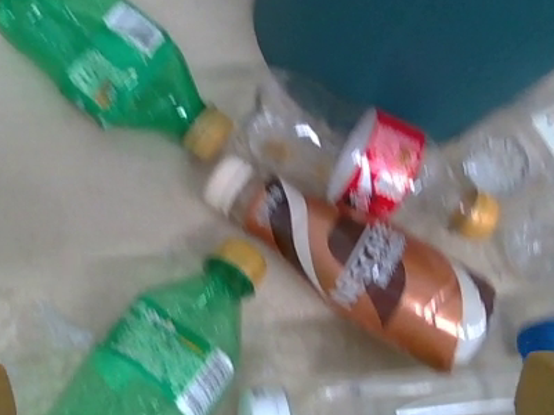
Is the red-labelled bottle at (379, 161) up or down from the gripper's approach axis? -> down
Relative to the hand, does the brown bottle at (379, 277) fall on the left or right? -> right
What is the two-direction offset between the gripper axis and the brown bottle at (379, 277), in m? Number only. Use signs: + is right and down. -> 0.060, 0.089
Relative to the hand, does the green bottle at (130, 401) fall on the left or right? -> left
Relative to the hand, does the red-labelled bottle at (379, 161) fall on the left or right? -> right
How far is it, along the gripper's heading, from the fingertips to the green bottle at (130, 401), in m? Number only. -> 0.088
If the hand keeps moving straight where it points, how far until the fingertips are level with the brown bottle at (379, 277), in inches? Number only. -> 6.0
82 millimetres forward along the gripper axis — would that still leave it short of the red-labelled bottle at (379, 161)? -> Yes
